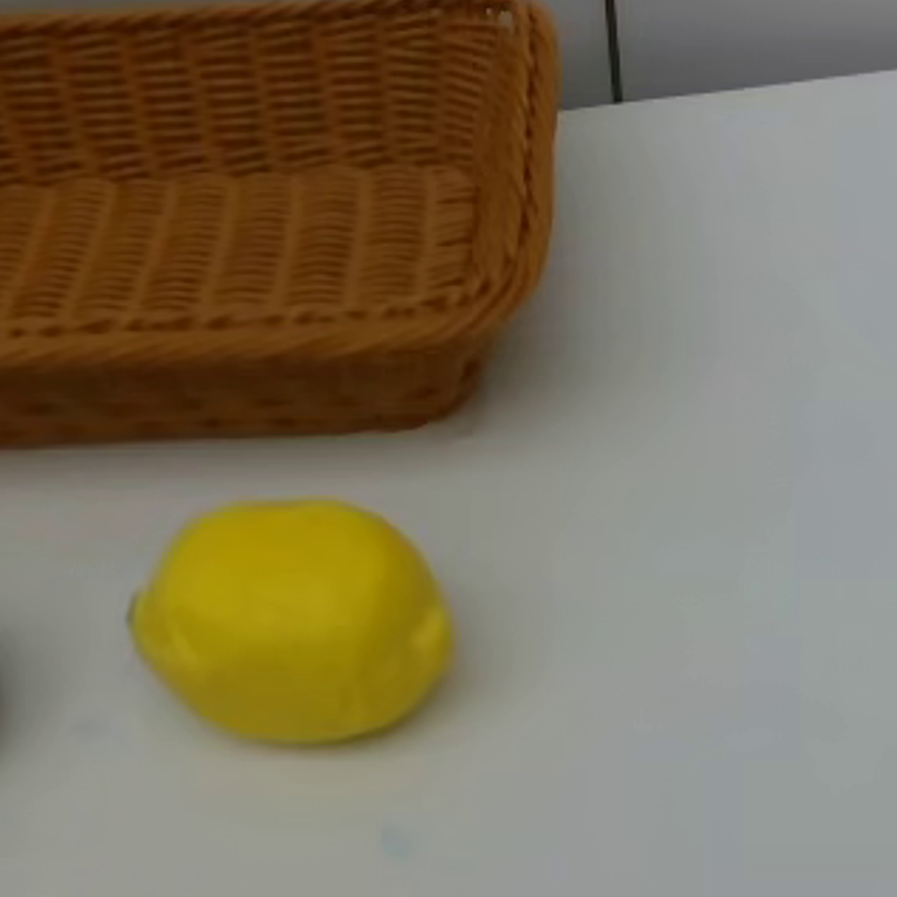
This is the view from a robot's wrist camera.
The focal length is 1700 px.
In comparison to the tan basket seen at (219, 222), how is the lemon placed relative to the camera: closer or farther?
closer
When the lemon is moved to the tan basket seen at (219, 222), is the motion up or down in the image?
up
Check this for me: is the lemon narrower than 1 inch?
nope
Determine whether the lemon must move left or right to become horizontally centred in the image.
right
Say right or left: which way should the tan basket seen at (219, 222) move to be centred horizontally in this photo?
right
